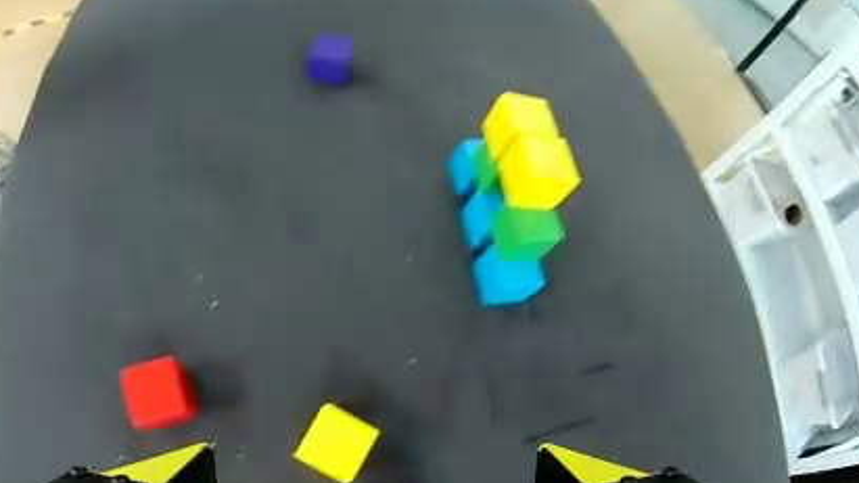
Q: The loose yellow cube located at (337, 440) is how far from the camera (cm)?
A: 21 centimeters
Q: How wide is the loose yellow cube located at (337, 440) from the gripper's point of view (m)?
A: 0.03 meters
